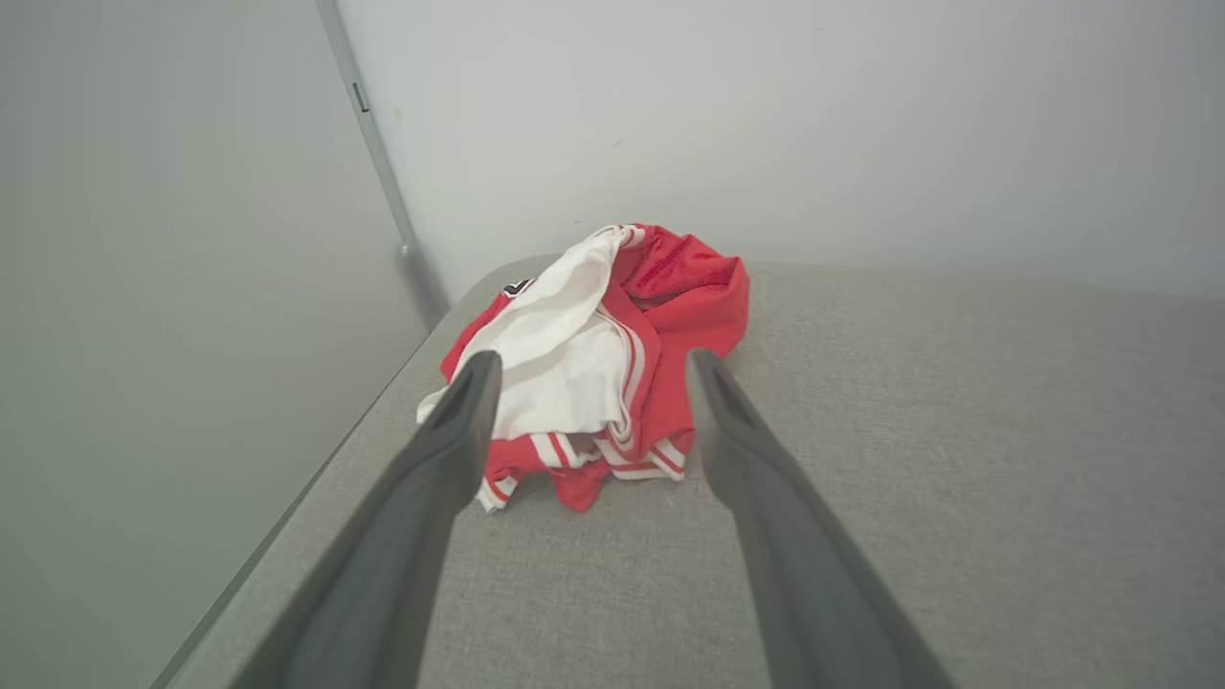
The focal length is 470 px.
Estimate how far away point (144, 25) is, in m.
0.375
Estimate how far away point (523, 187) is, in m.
0.655
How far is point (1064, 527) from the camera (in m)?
0.209
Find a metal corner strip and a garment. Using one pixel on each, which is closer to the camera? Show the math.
Metal corner strip: at (384, 162), depth ≈ 67.0 cm
Garment: at (584, 373), depth ≈ 23.2 cm
Comparison: 23.2 < 67.0
Closer to the camera: garment
